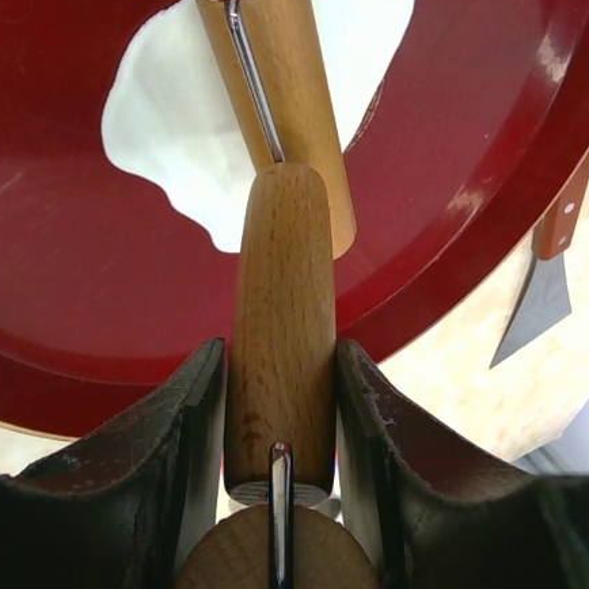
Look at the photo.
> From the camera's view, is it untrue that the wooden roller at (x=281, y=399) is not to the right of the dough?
yes
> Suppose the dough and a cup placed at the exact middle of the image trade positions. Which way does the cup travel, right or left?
left
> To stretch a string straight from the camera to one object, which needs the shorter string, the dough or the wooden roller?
the wooden roller
